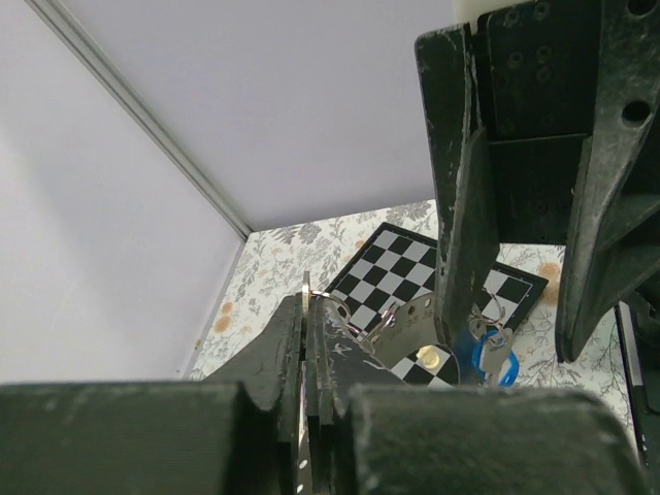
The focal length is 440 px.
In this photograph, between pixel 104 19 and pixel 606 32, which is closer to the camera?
pixel 606 32

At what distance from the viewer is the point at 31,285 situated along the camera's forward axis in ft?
2.137

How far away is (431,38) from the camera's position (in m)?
0.179

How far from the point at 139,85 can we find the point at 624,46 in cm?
84.4

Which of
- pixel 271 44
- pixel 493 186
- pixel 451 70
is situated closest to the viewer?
pixel 451 70

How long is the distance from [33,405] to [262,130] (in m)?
0.846

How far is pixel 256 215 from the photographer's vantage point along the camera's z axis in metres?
1.033

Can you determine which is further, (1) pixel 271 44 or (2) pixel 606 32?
(1) pixel 271 44

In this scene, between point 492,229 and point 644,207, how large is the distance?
0.187 ft

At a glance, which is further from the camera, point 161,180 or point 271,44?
point 161,180

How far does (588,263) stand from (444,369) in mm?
488

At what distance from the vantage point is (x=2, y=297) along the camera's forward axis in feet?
2.025

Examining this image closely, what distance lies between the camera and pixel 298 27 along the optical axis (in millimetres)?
670

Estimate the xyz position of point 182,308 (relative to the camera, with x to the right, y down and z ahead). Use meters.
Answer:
(-0.303, 0.125, 0.896)

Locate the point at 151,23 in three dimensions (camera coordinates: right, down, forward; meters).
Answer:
(-0.294, -0.368, 0.717)

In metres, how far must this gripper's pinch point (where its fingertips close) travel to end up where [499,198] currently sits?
0.110

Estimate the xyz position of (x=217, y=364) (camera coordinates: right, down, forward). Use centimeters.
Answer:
(-21.5, 22.3, 83.4)

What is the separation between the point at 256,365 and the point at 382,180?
0.802 m

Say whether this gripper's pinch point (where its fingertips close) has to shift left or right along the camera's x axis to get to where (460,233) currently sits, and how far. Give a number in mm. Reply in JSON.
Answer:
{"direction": "right", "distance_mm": 54}

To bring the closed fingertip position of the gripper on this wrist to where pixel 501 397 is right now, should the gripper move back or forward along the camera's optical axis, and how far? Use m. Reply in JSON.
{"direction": "back", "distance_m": 0.116}

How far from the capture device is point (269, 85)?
758 millimetres

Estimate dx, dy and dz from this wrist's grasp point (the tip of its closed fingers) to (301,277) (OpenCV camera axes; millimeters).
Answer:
(-50, 40, 725)

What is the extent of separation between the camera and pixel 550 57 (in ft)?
0.556

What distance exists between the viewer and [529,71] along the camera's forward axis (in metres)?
0.176

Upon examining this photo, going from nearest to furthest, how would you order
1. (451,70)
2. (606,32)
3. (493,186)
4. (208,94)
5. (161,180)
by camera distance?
1. (606,32)
2. (451,70)
3. (493,186)
4. (208,94)
5. (161,180)

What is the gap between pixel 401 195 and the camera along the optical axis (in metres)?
0.883

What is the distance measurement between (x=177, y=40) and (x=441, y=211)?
71.2cm
